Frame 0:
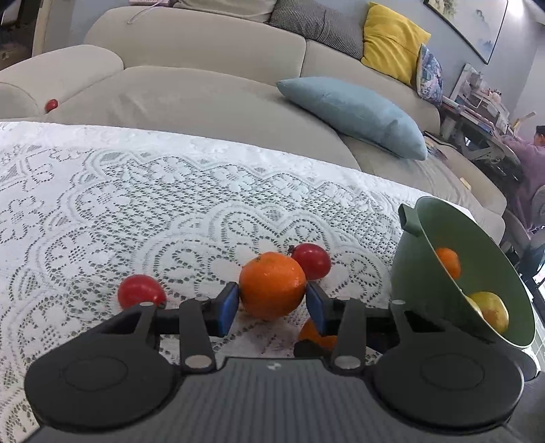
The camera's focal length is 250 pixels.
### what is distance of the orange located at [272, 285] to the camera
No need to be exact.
5 in

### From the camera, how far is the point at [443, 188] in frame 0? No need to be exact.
26 in

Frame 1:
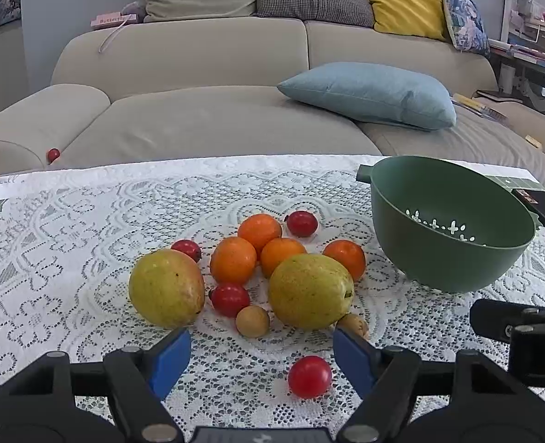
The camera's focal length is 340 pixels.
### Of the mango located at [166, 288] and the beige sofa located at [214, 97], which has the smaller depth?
the mango

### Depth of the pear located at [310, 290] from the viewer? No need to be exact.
10 in

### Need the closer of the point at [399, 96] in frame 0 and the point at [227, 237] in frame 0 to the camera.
the point at [227, 237] in frame 0

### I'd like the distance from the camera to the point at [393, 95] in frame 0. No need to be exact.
44 in

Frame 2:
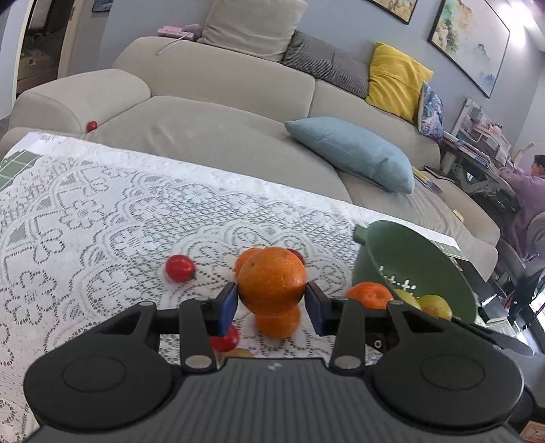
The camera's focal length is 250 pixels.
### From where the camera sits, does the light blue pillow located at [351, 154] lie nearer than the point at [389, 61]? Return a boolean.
true

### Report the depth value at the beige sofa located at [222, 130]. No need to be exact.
26 in

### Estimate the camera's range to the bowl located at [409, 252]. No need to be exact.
14 in

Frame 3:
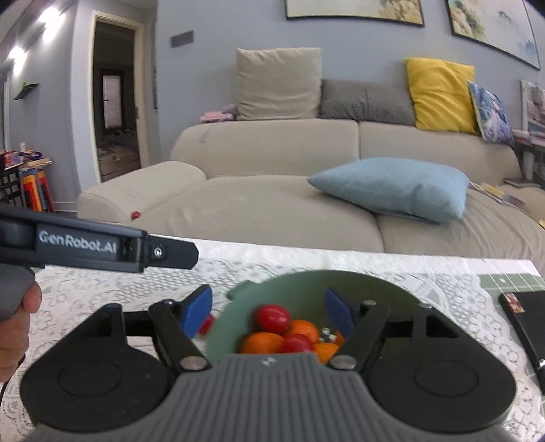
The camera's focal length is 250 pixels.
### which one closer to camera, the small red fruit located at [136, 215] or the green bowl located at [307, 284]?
the green bowl

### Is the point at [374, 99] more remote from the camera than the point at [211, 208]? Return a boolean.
true

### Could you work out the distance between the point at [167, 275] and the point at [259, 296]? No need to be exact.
10 in

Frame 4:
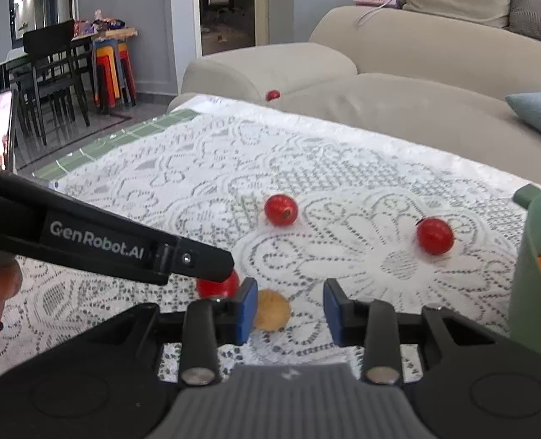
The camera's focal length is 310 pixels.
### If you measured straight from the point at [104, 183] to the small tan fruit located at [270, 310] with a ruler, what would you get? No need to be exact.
12 in

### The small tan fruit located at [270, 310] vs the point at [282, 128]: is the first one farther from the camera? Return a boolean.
false

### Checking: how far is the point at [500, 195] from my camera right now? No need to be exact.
12 in

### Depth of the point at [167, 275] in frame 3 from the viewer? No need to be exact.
17 in

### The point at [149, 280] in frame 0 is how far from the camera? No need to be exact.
6 in

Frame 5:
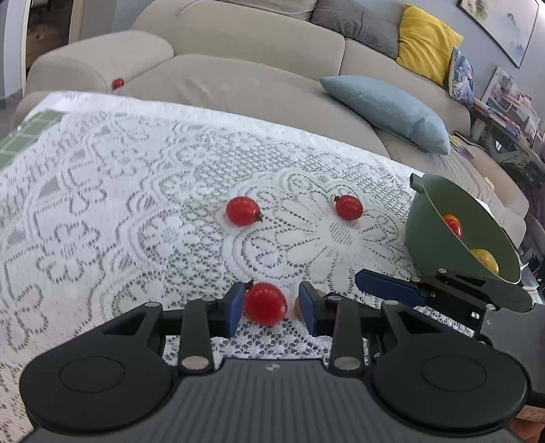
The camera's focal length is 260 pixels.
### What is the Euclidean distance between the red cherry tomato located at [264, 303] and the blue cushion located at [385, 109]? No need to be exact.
28 in

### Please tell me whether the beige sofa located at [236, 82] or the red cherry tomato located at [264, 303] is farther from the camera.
the beige sofa

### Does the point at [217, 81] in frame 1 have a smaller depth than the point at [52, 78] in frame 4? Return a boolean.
true

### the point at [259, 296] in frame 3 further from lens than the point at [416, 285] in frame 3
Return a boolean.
false

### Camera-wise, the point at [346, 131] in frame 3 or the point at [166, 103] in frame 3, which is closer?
the point at [346, 131] in frame 3

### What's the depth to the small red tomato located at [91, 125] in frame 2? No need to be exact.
20 in

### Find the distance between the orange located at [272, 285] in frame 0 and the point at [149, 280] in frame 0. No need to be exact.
3 in

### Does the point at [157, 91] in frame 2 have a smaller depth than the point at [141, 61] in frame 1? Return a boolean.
true

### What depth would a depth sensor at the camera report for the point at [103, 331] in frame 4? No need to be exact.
3 in

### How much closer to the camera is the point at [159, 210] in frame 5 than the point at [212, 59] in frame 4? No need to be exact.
22 in

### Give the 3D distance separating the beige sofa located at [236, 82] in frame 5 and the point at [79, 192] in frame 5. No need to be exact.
20 in

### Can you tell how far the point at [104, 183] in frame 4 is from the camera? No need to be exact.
15 in

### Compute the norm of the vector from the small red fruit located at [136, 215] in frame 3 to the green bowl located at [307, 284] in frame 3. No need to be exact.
28 in

